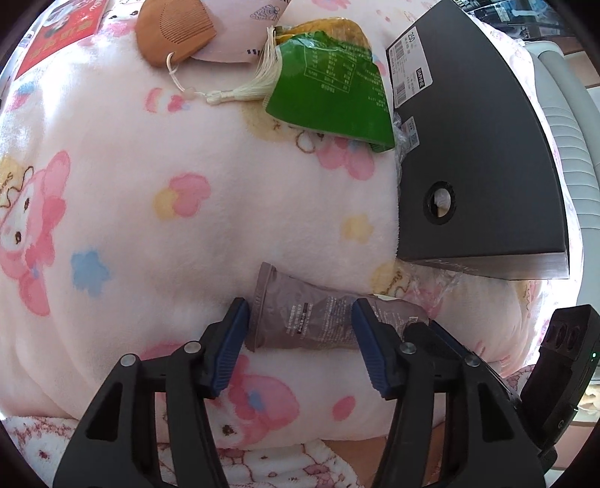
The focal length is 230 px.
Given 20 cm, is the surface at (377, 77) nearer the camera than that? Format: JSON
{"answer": true}
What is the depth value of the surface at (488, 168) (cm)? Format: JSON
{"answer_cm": 8.1}
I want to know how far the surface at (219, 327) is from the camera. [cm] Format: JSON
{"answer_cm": 8.1}
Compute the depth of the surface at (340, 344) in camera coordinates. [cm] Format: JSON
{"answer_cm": 11.2}
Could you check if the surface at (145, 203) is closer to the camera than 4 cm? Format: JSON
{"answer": false}
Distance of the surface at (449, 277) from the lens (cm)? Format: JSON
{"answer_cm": 15.8}
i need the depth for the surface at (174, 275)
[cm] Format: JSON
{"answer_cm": 8.6}
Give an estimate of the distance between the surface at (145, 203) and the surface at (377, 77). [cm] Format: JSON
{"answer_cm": 13.7}
